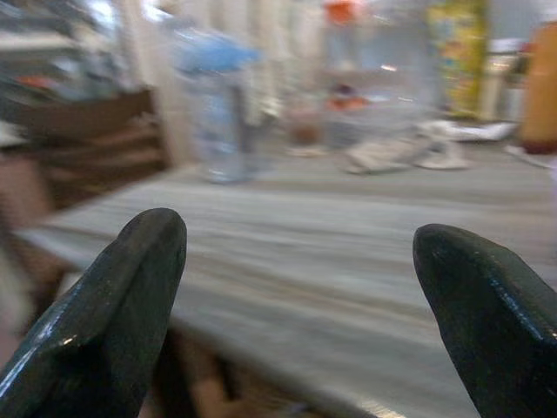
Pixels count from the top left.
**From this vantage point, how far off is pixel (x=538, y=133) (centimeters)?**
45.7 centimeters

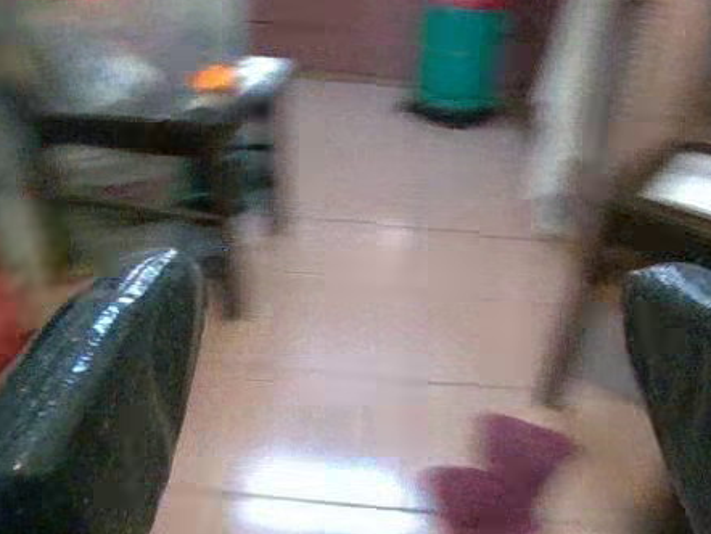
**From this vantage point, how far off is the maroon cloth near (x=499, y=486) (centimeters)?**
99.7 centimeters

